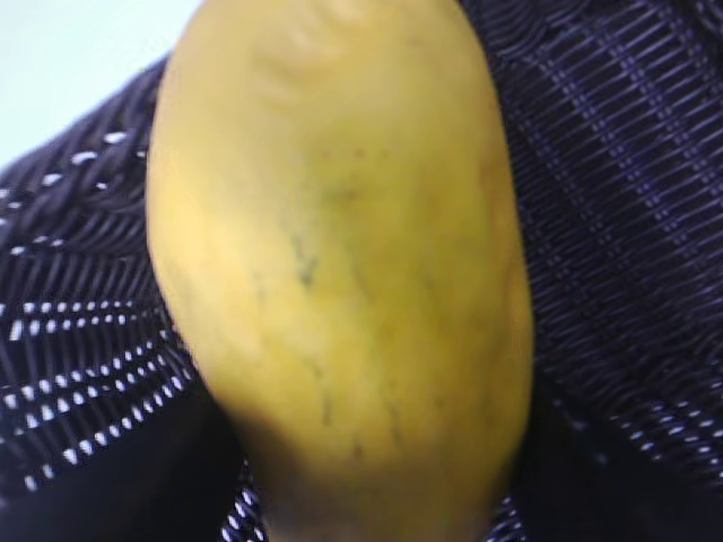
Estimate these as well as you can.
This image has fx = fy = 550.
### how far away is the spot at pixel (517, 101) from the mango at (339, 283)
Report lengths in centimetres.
It comes to 14.6cm.

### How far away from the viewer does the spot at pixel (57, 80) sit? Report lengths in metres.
That's 0.228m.

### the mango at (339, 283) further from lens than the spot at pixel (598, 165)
No.

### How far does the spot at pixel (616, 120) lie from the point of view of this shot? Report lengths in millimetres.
It's 190mm away.

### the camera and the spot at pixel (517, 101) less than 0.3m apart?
Yes.

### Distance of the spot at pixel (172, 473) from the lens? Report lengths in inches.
Maybe 3.2in.

